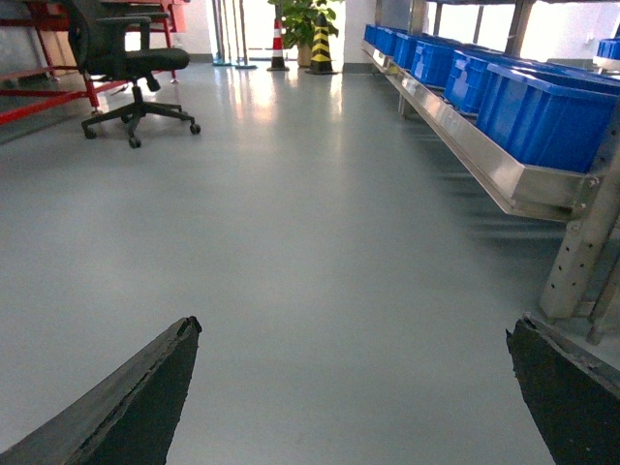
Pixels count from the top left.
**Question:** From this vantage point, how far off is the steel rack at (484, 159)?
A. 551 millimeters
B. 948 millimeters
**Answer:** B. 948 millimeters

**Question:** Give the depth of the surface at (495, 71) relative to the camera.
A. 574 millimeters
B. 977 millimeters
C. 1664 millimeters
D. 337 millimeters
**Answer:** B. 977 millimeters

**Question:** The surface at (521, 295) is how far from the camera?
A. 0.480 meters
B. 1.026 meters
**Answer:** B. 1.026 meters

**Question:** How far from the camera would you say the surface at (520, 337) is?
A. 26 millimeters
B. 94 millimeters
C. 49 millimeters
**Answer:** B. 94 millimeters

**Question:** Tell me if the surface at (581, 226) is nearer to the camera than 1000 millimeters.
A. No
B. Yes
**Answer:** B. Yes

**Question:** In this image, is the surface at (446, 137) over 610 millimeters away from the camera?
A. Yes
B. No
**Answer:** A. Yes

